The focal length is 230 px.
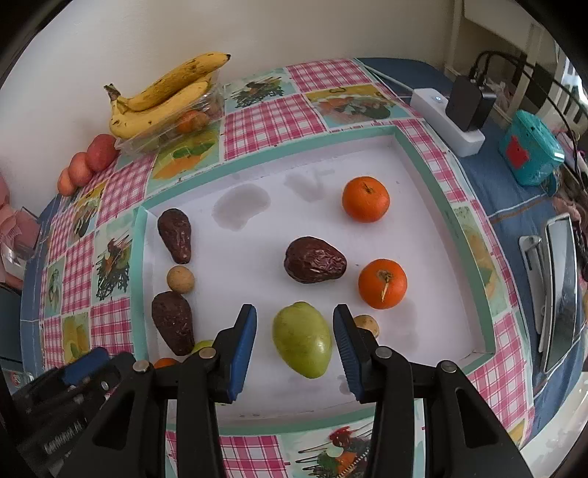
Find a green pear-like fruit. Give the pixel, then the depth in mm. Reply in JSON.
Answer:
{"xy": [303, 338], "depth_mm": 130}

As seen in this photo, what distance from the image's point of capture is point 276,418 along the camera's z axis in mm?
147

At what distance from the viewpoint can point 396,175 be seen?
0.200m

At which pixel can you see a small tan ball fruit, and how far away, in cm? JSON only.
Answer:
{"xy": [179, 279], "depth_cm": 17.6}

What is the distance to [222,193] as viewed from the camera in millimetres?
225

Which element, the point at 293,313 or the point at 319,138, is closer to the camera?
the point at 293,313

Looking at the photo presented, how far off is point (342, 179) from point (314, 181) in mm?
28

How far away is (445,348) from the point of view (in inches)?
5.62

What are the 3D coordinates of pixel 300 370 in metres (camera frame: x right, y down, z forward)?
(0.004, 0.075, 0.130)

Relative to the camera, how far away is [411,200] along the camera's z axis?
7.45 inches

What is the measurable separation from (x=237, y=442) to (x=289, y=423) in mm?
62

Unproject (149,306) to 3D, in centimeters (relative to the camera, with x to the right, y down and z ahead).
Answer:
(-14.5, 5.4, 19.0)

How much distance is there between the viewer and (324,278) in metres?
0.162

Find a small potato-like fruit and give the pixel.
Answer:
[365,324]

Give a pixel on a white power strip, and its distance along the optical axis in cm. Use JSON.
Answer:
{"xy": [444, 121], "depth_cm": 20.0}

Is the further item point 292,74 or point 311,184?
point 292,74

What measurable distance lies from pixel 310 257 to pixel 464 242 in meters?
0.127

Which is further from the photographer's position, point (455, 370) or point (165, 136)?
point (165, 136)

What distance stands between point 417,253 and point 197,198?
226mm

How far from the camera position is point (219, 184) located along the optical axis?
0.222m

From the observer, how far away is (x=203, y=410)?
50mm
